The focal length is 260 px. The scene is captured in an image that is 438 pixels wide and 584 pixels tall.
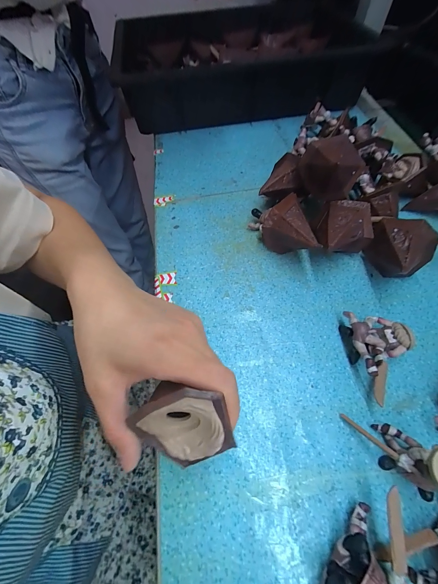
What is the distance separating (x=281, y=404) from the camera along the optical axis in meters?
0.234

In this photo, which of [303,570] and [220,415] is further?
[303,570]

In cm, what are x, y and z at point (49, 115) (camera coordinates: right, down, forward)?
(-30.7, -31.9, 46.4)

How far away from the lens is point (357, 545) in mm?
165

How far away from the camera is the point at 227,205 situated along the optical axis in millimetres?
367

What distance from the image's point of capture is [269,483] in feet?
0.670

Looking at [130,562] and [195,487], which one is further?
[130,562]

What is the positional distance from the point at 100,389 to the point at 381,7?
81.0 cm

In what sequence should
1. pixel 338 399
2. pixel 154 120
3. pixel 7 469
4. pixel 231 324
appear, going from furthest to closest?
pixel 154 120, pixel 231 324, pixel 338 399, pixel 7 469

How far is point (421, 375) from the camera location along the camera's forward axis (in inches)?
9.63

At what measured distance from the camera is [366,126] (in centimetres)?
38.5

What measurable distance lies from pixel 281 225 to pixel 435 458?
22.6 centimetres

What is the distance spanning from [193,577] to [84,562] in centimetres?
17.7

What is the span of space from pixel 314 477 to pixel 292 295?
16.9cm

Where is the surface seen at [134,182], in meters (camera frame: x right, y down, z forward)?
(-0.263, -0.339, 0.797)

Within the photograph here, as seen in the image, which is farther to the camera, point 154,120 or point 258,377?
point 154,120

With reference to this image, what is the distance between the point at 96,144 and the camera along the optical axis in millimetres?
594

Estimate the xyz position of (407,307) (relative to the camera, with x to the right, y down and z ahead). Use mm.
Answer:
(207, 17, 281)

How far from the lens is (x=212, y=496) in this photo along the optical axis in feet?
0.662

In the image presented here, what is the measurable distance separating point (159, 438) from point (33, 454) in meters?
0.079

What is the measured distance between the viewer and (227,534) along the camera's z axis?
0.622 ft

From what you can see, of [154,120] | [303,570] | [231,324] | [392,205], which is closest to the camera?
[303,570]

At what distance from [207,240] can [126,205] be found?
56.1cm
